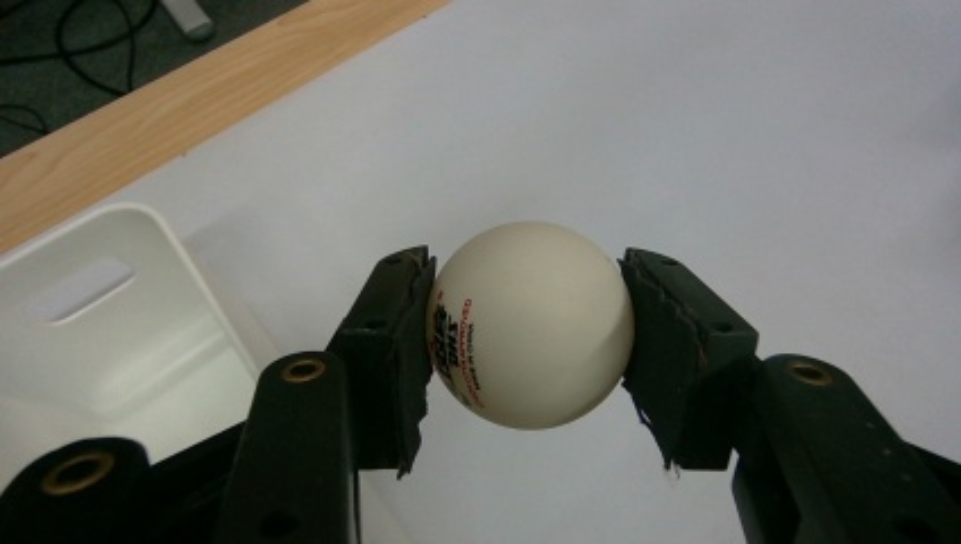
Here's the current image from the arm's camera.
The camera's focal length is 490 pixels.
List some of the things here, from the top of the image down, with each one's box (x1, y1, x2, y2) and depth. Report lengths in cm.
1. black cable: [57, 0, 136, 97]; 124.0 cm
2. white plastic bin: [0, 204, 277, 490]; 23.4 cm

